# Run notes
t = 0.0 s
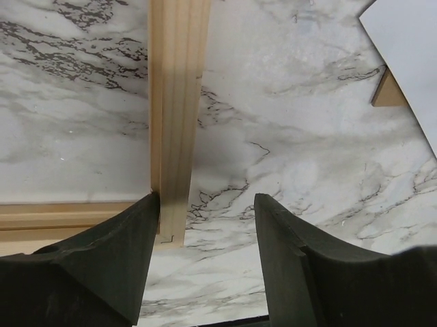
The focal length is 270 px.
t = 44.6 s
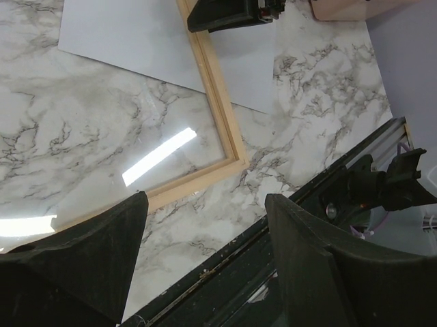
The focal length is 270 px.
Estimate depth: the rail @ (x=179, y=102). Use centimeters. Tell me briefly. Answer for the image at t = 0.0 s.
Depth: 11.0 cm.
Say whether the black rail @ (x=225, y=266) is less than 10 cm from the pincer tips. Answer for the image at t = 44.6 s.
no
